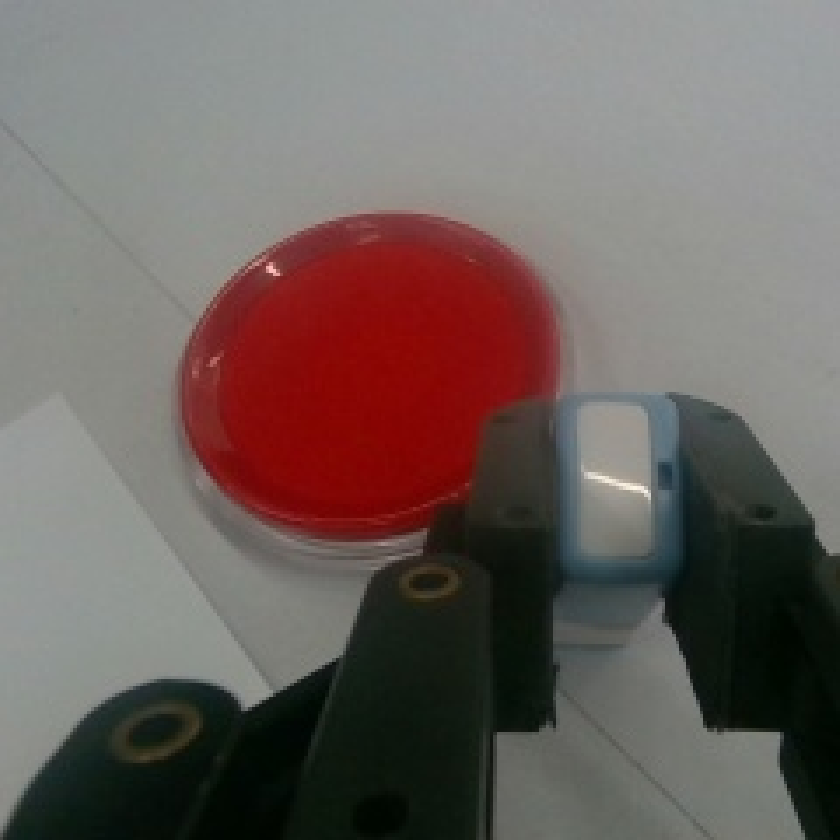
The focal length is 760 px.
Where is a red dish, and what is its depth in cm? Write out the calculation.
Location: (376, 334)
Edges: (242, 504), (482, 235)
Size in pixels = sqrt((482 - 242)**2 + (504 - 235)**2) = 361 px
True size ~ 7.3 cm
Depth = focal length * true size / size in pixels = 760 * 7.3 / 361 = 15.4 cm
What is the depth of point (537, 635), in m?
0.076
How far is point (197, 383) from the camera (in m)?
0.151
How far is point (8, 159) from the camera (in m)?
0.206
